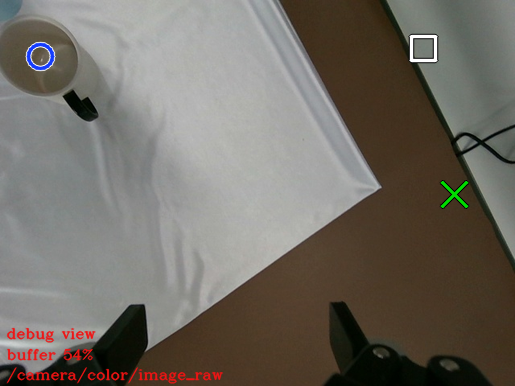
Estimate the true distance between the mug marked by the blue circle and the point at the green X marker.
approximately 0.739 m

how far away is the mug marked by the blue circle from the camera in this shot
approximately 0.440 m

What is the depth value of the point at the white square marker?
approximately 0.560 m

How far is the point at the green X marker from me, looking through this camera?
approximately 0.603 m

